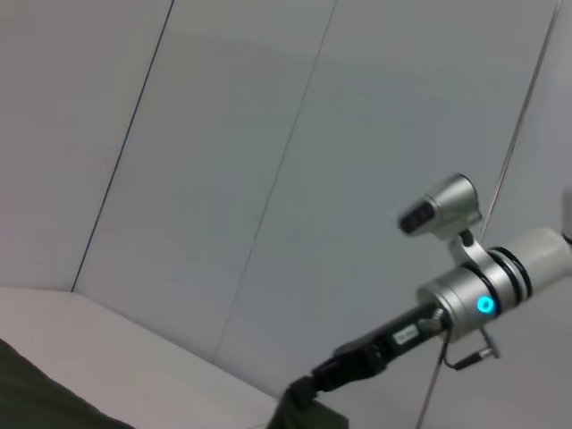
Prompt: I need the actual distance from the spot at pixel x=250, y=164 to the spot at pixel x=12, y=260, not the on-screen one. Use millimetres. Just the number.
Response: 445

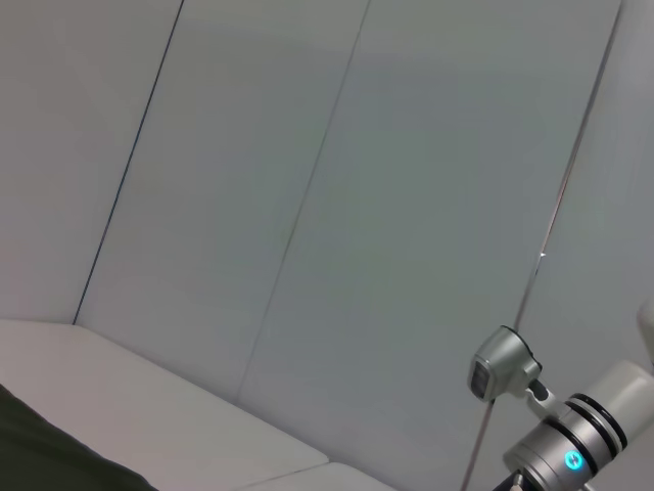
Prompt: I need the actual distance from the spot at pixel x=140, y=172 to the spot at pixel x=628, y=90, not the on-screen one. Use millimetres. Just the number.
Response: 755

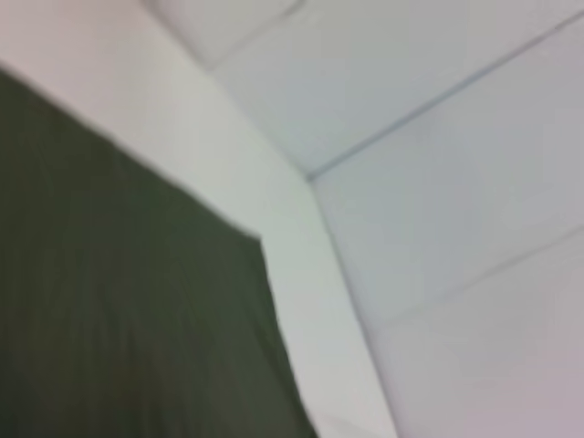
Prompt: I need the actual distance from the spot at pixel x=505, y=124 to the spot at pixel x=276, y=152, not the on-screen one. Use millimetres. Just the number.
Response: 408

